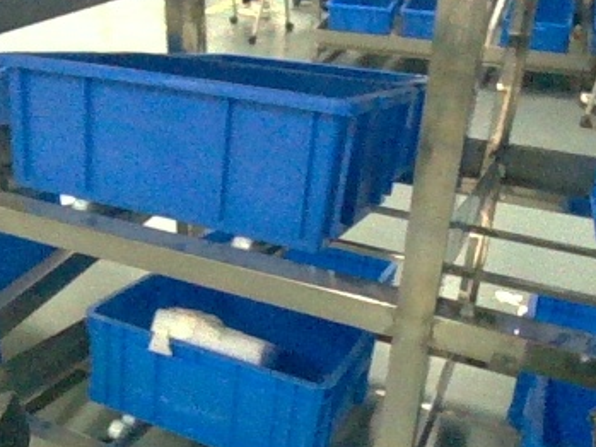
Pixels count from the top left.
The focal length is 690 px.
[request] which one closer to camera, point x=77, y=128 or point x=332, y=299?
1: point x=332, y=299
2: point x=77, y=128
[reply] 1
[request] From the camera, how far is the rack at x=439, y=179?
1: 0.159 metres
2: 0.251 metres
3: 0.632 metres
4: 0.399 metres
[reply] 3
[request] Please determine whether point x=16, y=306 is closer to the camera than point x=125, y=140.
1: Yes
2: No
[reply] 2
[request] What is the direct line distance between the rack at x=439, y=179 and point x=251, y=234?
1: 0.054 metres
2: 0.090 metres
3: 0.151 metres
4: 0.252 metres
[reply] 4
